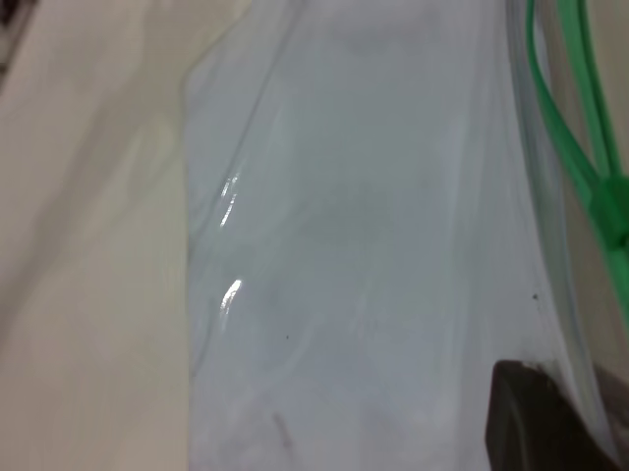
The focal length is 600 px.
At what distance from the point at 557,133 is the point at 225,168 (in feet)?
0.621

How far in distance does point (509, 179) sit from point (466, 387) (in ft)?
0.220

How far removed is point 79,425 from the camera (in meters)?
0.365

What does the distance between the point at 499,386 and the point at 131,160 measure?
13.81 inches

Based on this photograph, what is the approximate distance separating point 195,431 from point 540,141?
0.656ft

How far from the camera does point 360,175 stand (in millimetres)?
241

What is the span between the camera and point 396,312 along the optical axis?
0.210 meters

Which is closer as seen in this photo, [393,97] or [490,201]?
[490,201]

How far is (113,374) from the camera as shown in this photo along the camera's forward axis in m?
0.354

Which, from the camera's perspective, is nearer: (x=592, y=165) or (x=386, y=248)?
(x=592, y=165)

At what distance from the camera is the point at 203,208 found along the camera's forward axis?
0.332m

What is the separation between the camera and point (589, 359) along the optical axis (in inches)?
6.27

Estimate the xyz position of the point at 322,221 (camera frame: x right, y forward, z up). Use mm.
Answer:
(6, 251, 8)

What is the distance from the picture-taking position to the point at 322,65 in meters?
0.282

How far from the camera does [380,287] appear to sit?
0.716 feet

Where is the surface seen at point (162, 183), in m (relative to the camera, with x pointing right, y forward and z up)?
(-0.092, 0.376, 0.036)

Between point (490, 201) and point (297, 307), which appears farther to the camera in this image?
point (297, 307)
